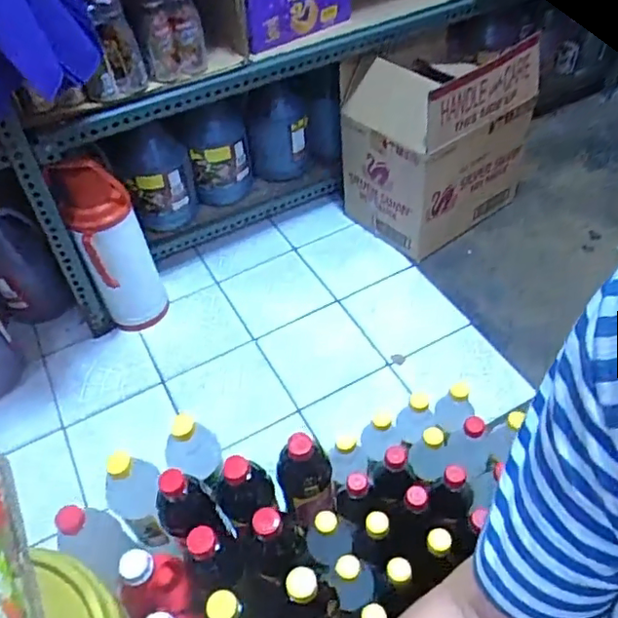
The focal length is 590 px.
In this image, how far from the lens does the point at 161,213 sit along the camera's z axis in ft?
4.234

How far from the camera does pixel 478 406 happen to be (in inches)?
43.35

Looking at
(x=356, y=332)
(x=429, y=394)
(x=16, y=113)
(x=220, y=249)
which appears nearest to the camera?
(x=16, y=113)

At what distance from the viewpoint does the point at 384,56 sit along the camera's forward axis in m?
1.196

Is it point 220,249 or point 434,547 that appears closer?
point 434,547

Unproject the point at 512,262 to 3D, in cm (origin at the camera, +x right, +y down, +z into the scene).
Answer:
(44.0, -10.0, 127.5)

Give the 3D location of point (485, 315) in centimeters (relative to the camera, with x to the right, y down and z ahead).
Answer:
(36.0, 1.3, 119.7)

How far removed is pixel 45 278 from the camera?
129.6cm

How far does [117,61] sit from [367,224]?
2.209 ft

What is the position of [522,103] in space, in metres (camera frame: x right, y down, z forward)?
(0.441, -0.423, 1.213)

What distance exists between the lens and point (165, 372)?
1.188m

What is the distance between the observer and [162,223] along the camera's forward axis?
1297 millimetres

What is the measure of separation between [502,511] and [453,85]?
2.889ft

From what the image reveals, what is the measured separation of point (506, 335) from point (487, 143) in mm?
400

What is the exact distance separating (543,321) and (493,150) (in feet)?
1.233

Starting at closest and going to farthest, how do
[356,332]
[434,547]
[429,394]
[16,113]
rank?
[434,547], [16,113], [429,394], [356,332]

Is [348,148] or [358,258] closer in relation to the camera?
[348,148]

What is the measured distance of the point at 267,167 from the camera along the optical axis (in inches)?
53.18

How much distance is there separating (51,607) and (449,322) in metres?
0.858

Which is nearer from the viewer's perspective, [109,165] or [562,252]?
[109,165]

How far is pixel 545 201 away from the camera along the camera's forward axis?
141.0 cm

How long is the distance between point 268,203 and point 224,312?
0.285 meters

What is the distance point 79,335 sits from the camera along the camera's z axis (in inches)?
50.36
